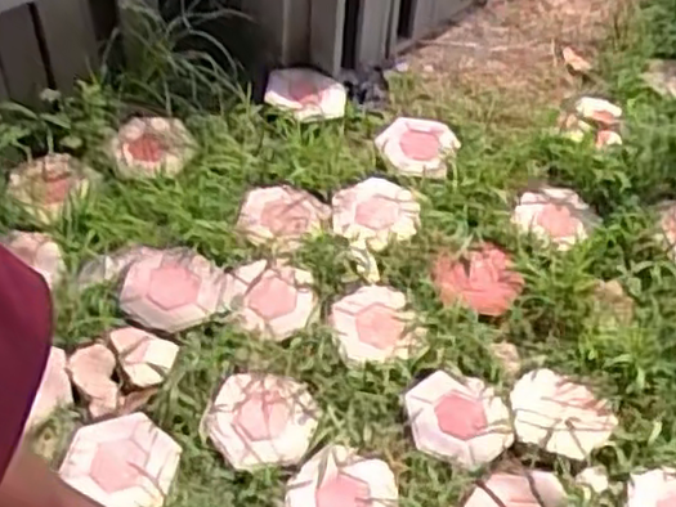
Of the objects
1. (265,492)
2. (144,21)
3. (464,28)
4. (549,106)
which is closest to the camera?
(265,492)

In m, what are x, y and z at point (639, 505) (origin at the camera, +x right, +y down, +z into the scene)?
(0.549, 0.459, 1.598)

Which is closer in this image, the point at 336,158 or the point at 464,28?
the point at 336,158

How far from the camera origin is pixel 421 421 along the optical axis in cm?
166.8

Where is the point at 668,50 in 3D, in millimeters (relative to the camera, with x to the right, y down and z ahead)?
(889, -545, 2352)

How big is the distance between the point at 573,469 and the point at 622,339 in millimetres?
289

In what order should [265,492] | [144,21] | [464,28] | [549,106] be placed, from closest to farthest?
[265,492], [144,21], [549,106], [464,28]

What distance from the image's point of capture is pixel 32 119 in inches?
75.27

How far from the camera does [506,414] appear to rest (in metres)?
1.697

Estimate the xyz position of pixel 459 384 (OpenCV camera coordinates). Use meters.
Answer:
(0.236, 0.255, 1.724)

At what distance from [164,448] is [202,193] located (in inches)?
21.98

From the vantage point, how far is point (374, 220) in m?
1.947

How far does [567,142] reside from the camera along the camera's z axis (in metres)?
2.102

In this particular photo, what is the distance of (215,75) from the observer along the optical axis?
196.3cm

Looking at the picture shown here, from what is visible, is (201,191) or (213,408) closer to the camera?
(213,408)

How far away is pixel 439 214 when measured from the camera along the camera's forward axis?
1.942 meters

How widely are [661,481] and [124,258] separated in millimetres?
1148

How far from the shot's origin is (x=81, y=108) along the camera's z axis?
1959 mm

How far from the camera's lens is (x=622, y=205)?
1.917 m

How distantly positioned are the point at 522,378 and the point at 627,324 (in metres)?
0.255

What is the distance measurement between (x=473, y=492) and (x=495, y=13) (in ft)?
4.627

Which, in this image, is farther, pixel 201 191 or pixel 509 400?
pixel 201 191

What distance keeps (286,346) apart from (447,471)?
0.391 metres
